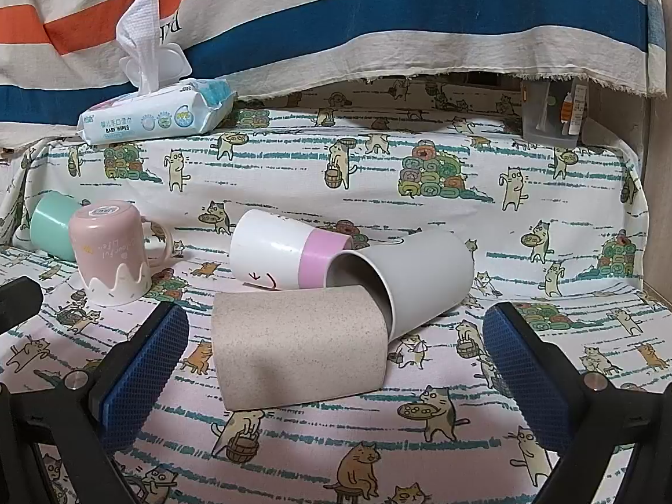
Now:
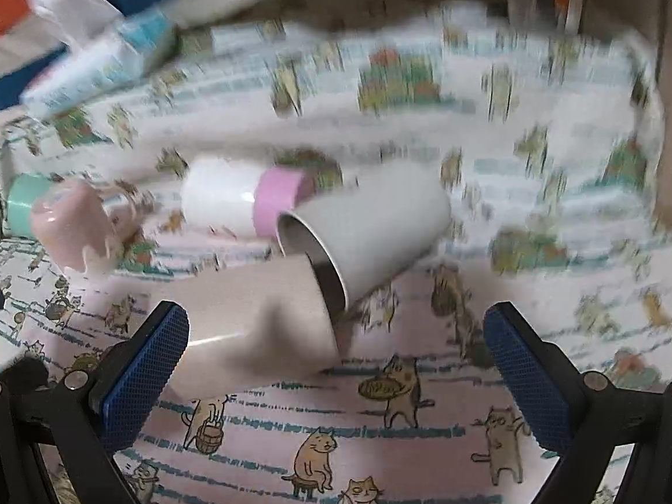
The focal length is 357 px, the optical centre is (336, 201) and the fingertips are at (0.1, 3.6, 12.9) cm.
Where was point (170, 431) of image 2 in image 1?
[196, 440]
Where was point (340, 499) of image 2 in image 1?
out of view
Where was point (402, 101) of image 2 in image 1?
[434, 188]
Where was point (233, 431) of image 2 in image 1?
[270, 443]
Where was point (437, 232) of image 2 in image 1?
[461, 295]
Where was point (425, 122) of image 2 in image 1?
[451, 208]
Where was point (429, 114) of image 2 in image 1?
[455, 201]
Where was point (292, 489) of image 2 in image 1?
[335, 497]
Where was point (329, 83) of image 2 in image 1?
[375, 164]
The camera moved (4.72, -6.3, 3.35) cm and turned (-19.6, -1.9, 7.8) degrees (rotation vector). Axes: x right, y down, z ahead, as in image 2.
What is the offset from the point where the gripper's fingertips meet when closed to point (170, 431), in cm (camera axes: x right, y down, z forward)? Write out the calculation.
Same point in image 1: (196, 440)
Lens distortion: too large to triangulate
Estimated depth ≈ 18.2 cm
Right of the camera ≈ -11.1 cm
Down from the camera ≈ 15.4 cm
Offset = (right, down, depth) - fingertips = (-11.1, 15.4, 18.2) - (0.1, 3.6, 12.9) = (-11.2, 11.8, 5.3) cm
Would the fingertips close on that exact spot? no
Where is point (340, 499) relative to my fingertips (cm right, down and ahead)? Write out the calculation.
Same point in image 1: out of view, so can't triangulate
Estimated depth ≈ 14.3 cm
Right of the camera ≈ 0.2 cm
Down from the camera ≈ 16.2 cm
Offset = (right, down, depth) - fingertips = (0.2, 16.2, 14.3) - (0.1, 3.6, 12.9) = (0.1, 12.6, 1.4) cm
Would the fingertips close on that exact spot? no
